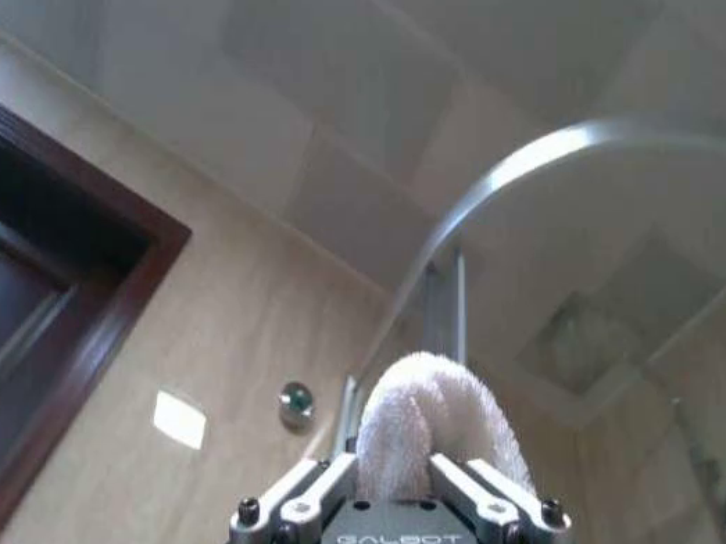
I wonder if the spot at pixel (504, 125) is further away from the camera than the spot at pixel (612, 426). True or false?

False

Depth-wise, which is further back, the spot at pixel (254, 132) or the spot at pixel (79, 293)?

My answer is the spot at pixel (254, 132).

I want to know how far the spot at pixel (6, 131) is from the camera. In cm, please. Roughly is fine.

The camera is 117 cm from the spot at pixel (6, 131).

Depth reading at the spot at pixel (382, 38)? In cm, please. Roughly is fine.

The depth is 114 cm.

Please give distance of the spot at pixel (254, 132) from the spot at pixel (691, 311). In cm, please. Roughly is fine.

Close to 133 cm.

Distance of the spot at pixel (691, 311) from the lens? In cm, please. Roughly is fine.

It's about 131 cm away.

